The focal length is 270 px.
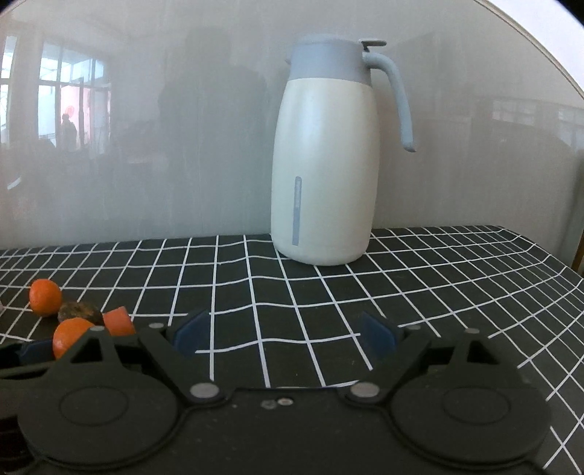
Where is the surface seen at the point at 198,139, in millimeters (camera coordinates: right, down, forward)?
(-125, -156, 349)

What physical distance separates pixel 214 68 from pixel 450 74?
1.343ft

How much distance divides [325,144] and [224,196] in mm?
185

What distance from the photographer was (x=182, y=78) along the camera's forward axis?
308 millimetres

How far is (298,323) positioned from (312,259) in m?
0.10

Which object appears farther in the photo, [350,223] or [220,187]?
[220,187]

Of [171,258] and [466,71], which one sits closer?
[171,258]

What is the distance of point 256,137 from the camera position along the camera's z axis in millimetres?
362

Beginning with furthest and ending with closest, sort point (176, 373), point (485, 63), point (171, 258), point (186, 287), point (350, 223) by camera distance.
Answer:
point (485, 63), point (171, 258), point (350, 223), point (186, 287), point (176, 373)

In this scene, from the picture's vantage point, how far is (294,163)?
0.28 m

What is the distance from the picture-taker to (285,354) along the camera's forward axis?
19.1 centimetres

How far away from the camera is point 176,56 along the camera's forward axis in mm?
291

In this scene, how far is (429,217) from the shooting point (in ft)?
1.52

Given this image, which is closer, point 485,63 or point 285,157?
point 285,157

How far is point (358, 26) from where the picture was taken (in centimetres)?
30.8

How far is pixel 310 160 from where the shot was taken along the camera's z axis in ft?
0.88

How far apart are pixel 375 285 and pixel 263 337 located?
14.3 centimetres

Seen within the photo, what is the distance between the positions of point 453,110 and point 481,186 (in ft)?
0.58

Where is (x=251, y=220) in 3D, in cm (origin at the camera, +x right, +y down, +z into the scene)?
(-5.3, -4.5, 40.7)

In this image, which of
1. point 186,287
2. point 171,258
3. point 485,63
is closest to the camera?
point 186,287

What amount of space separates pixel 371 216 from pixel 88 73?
470mm

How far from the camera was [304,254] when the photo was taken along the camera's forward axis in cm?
30.8

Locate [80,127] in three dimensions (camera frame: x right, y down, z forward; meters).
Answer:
(-0.319, -0.189, 0.299)
